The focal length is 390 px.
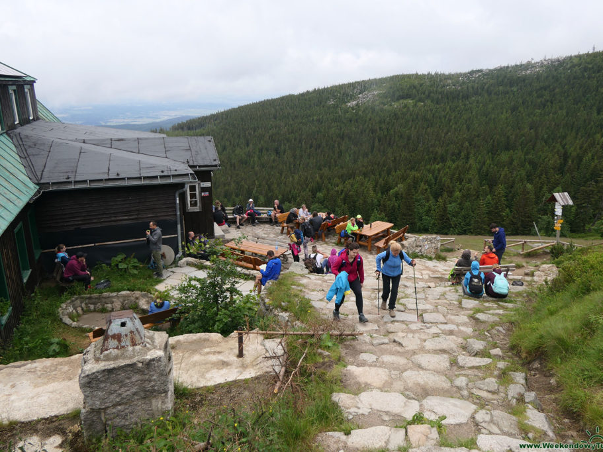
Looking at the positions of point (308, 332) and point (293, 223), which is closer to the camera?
point (308, 332)

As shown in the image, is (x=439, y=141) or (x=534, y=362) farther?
(x=439, y=141)

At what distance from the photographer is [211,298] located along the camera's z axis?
23.1 feet

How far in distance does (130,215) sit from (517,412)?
1017 cm

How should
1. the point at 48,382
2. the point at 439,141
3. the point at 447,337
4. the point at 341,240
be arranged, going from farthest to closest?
1. the point at 439,141
2. the point at 341,240
3. the point at 447,337
4. the point at 48,382

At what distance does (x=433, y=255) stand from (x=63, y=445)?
1305 cm

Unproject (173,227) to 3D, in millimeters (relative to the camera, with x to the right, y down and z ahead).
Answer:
(-3782, 37, 11714)

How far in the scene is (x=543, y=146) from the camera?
48.3m

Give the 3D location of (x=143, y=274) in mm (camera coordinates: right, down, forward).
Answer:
(-4210, 1302, 10540)

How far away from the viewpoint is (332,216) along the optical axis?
1800 cm

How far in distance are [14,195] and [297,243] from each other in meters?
8.53

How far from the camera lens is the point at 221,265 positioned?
22.8ft

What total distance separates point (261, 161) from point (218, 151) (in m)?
9.17

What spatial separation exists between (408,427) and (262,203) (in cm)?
3919

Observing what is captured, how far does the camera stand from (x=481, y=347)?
5853 millimetres

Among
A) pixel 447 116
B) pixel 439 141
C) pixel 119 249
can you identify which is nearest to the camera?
pixel 119 249

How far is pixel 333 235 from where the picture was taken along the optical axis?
58.3 feet

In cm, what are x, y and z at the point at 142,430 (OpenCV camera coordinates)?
(-154, 199, 385)

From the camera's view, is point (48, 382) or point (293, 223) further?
point (293, 223)

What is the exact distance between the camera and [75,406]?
4392 mm

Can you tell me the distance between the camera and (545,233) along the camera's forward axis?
3417 cm

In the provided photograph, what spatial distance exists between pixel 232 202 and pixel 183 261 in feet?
109

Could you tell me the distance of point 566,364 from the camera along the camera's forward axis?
4686 mm
